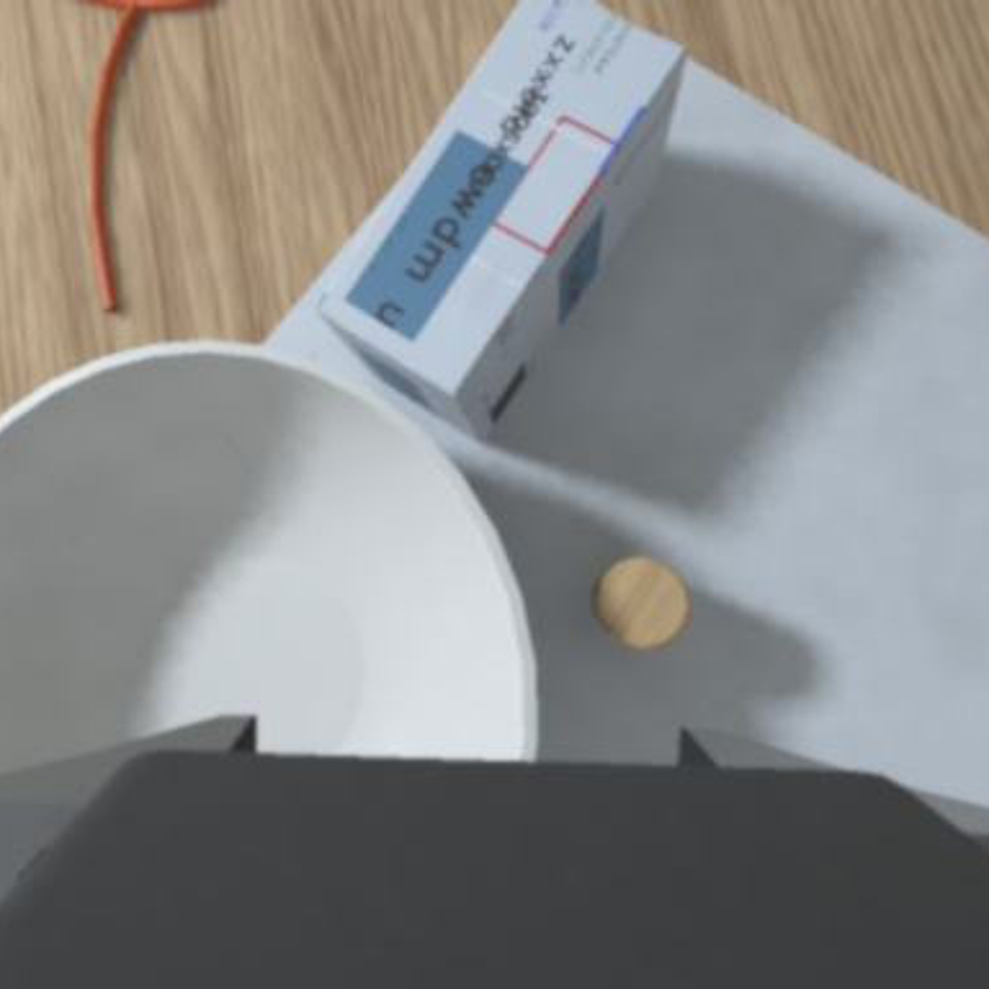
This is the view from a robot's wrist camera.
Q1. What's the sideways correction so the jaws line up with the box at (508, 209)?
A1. 13 millimetres to the right

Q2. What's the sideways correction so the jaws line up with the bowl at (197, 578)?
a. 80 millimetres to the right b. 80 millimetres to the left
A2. b

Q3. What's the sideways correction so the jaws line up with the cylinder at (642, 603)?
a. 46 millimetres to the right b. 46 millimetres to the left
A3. a

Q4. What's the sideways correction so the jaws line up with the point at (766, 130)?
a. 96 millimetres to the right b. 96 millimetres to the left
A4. a

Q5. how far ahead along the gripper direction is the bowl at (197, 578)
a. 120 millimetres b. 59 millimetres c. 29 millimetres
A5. a

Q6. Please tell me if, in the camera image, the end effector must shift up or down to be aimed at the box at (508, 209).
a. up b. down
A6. a

